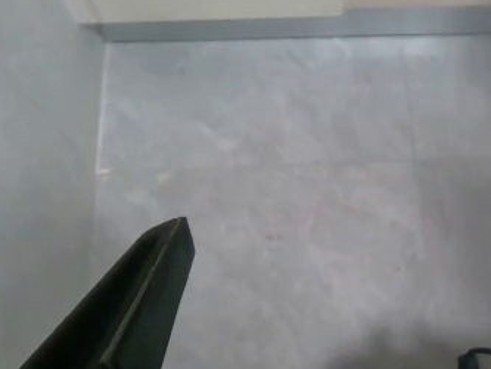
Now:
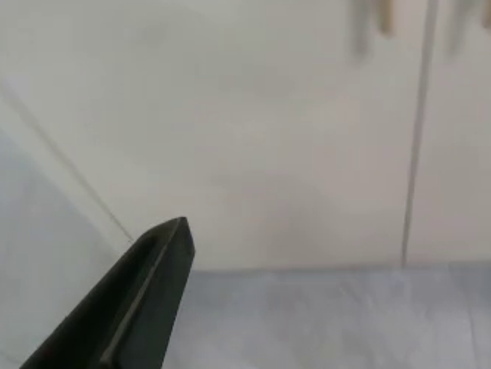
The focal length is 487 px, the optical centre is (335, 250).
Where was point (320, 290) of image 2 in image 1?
[264, 56]
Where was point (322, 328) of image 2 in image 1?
[267, 89]
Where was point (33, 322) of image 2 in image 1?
out of view
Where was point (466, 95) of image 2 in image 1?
out of view
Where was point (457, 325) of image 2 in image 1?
[392, 86]
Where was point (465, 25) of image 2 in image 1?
out of view
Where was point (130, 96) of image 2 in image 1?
out of view
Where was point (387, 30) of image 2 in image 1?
out of view
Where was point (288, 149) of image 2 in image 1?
out of view
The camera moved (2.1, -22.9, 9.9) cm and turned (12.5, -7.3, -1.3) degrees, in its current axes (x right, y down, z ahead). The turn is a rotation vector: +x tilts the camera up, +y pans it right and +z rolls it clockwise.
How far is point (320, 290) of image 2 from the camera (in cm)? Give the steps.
Same point in image 1: (264, 56)
Lens distortion: small
Without the rotation = (264, 56) rotated by (-12.5, 7.3, 1.3) degrees = (332, 172)
Shift in y = 172 - 290 = -118 px
Pixels from centre = 172 - 250 = -78 px
Depth = (focal length × move down - pixels from centre × move ahead) / shift = (487 × (-22.9) - (-78) × 9.9) / (-118) = (-11152.3 - (-772.2)) / (-118) = -10380.1 / (-118) = 88.0 cm
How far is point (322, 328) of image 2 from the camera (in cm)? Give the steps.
Same point in image 1: (267, 89)
Lens distortion: small
Without the rotation = (267, 89) rotated by (-12.5, 7.3, 1.3) degrees = (334, 201)
Shift in y = 201 - 328 = -127 px
Pixels from centre = 201 - 250 = -49 px
Depth = (focal length × move down - pixels from centre × move ahead) / shift = (487 × (-22.9) - (-49) × 9.9) / (-127) = (-11152.3 - (-485.1)) / (-127) = -10667.2 / (-127) = 84.0 cm
